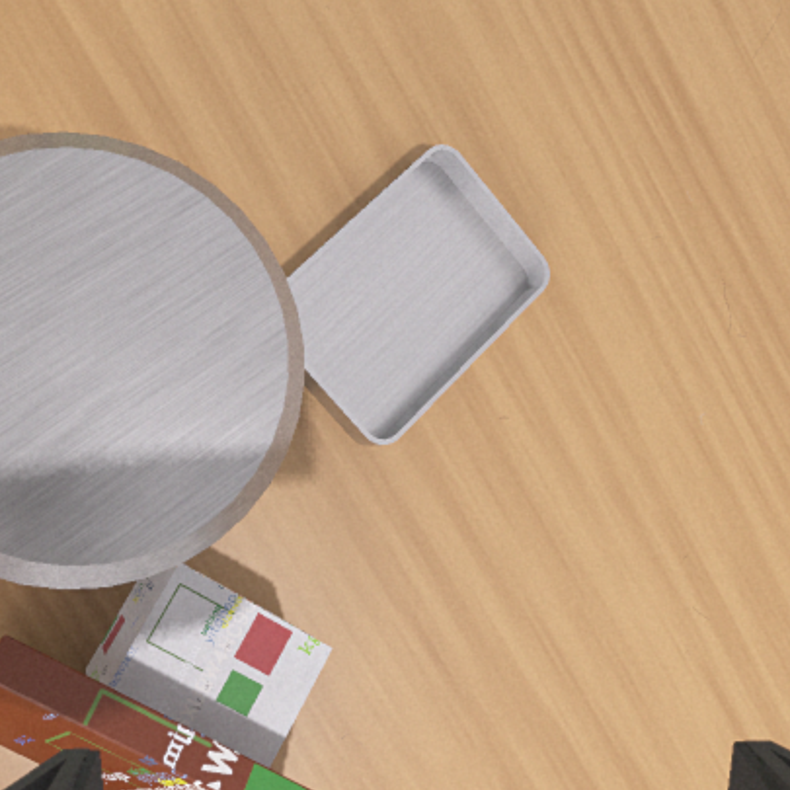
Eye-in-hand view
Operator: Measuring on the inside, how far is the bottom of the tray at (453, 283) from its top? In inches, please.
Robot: 0.4
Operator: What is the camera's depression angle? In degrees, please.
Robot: 67
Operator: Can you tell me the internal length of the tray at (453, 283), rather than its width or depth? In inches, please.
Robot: 3.2
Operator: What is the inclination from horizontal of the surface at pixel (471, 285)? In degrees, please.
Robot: 0
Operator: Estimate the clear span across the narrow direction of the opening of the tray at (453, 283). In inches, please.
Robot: 2.1
